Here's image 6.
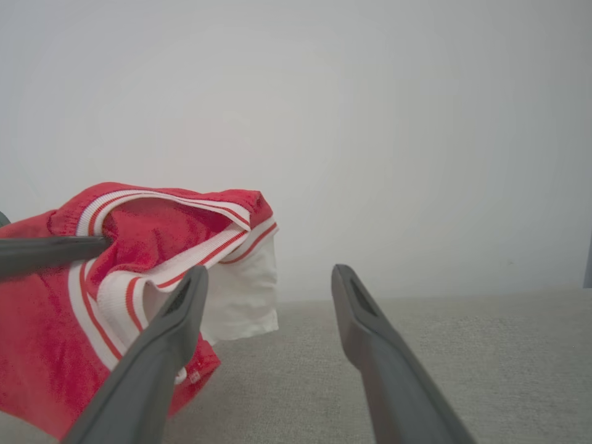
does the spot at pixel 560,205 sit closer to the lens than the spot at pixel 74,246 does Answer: No
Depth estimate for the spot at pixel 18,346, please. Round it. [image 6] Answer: 14 cm
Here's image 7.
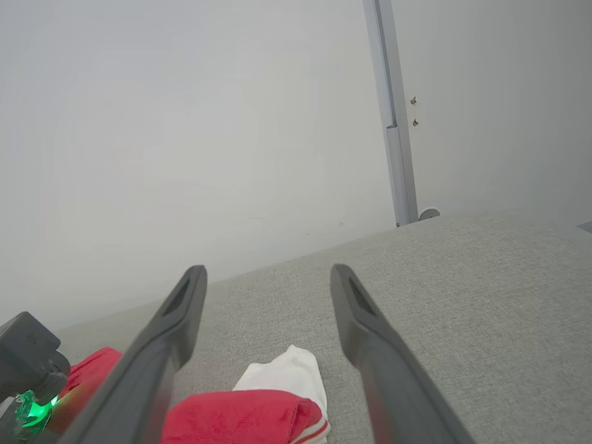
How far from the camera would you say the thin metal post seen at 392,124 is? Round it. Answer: 62 cm
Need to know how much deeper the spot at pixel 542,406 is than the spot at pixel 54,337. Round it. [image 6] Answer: 9 cm
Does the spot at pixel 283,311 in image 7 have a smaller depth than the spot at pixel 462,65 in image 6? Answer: Yes
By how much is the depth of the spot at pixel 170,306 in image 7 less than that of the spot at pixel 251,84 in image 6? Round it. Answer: 38 cm
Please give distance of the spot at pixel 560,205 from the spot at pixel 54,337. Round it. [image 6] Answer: 60 cm
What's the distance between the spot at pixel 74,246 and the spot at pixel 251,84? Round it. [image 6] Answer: 39 cm
